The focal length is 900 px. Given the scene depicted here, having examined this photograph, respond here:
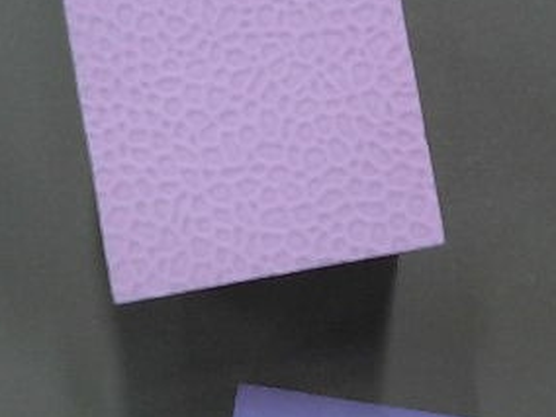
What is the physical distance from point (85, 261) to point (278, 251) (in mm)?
79

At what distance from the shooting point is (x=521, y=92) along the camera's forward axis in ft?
0.74

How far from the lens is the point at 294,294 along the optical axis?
0.23 metres

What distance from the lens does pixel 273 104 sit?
0.16 meters

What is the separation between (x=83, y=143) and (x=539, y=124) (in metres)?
0.11

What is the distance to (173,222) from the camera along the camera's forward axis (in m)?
0.16

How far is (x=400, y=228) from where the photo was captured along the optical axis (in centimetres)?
16.2

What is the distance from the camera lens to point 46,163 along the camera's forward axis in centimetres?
22.3

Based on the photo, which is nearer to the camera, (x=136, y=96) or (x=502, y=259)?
(x=136, y=96)

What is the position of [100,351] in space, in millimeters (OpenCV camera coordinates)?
(-44, 35, 225)

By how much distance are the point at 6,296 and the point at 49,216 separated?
2.3 centimetres

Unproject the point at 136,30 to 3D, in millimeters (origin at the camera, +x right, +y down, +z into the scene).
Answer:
(-26, -32, 162)

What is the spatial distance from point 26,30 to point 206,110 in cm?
8.3

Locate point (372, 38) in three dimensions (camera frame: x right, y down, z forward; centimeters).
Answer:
(1.7, -3.1, 16.1)

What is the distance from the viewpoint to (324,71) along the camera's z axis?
162 millimetres

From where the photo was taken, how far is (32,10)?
222 mm

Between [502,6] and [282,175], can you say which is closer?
[282,175]

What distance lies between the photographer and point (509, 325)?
0.742ft

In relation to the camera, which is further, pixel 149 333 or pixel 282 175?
pixel 149 333

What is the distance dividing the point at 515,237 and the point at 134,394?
10.2 cm

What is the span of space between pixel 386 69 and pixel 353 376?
9.3 centimetres
